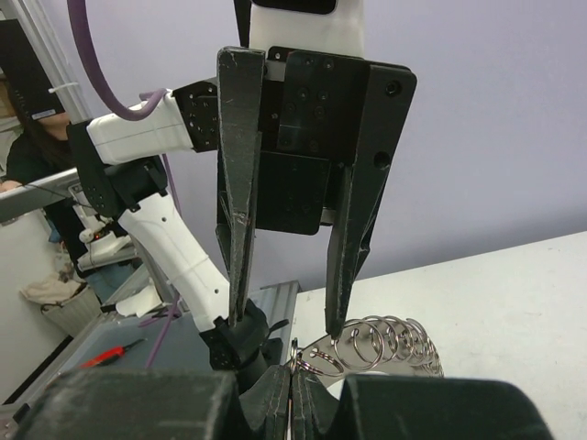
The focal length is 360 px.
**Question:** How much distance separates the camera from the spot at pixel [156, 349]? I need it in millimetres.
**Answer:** 689 mm

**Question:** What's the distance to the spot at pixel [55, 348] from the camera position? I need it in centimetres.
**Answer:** 208.2 cm

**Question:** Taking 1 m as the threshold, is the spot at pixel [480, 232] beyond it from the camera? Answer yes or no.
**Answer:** no

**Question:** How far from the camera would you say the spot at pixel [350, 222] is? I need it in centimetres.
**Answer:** 15.9 cm

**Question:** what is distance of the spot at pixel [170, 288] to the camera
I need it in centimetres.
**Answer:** 79.2 cm

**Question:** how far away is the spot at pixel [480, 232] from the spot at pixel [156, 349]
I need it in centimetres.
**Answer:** 67.2 cm

